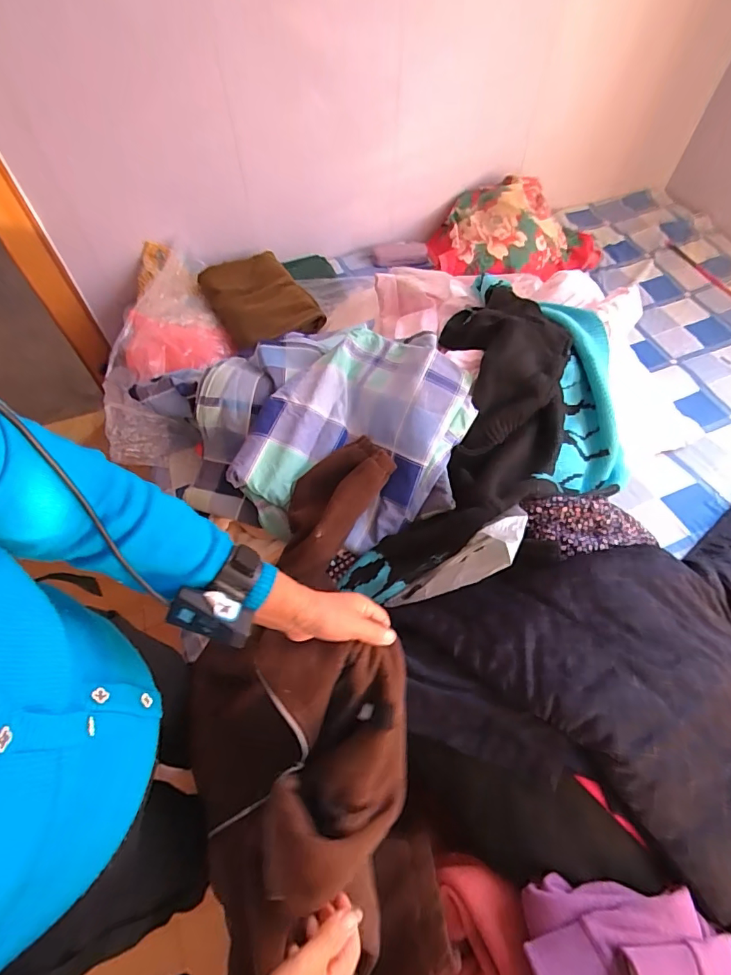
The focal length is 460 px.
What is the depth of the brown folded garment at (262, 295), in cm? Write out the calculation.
Edges: (198, 274), (325, 322)
True span ≈ 35.0 cm
Span in pixels = √((325 − 198)² + (322 − 274)²) = 136 px
Distance = focal length × true span / span in pixels = 460 × 35.0 / 136 = 118.4 cm
